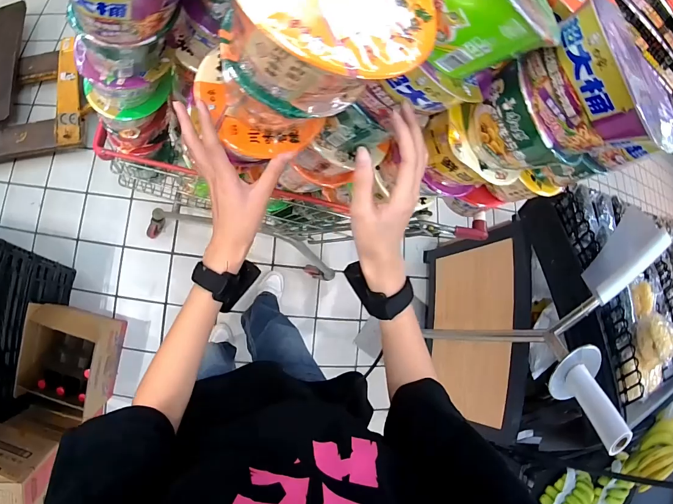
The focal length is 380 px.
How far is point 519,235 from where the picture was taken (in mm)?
1224

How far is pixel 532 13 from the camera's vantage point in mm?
219

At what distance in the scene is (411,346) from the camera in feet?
1.393

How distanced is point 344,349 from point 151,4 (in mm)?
1491

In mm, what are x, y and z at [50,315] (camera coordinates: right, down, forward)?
(-867, 227, 912)

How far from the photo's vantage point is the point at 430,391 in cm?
38.7

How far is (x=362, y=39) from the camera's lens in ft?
0.660

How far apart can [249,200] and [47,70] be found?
168.6cm

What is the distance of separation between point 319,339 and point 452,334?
55.7 cm

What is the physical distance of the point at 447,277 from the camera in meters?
1.654

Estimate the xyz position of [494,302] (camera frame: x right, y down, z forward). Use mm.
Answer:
(596, 196, 1308)

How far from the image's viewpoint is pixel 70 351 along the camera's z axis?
1.139 meters

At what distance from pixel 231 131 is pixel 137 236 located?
117.4 centimetres

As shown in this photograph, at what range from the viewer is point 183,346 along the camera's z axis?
38.5 cm

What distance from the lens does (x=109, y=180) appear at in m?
1.366

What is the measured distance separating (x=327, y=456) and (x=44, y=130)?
165.9 cm

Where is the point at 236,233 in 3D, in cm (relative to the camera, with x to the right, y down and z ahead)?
(-10.4, -2.0, 38.5)

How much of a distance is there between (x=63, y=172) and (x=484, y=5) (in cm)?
167.1

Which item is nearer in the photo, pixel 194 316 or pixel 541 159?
pixel 541 159
